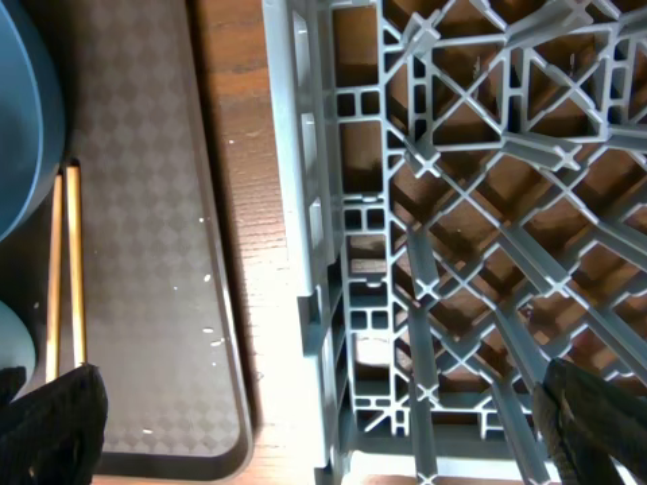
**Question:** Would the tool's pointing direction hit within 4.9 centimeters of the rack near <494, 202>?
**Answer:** Nope.

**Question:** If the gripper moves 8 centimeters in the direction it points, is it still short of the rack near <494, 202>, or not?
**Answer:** Yep.

